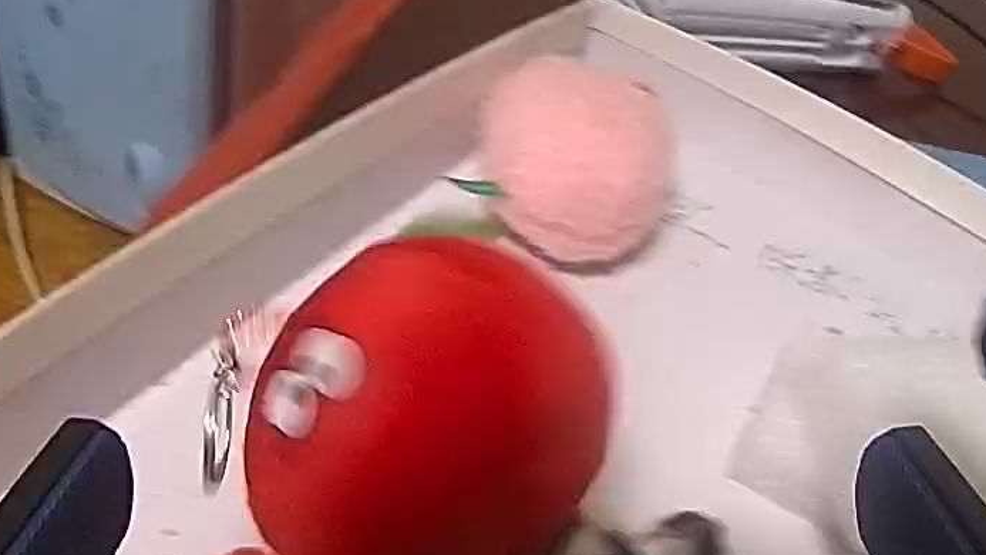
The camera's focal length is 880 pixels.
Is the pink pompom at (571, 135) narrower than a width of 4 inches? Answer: yes
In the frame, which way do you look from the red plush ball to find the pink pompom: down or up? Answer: up
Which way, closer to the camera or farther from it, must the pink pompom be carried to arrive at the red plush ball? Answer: closer
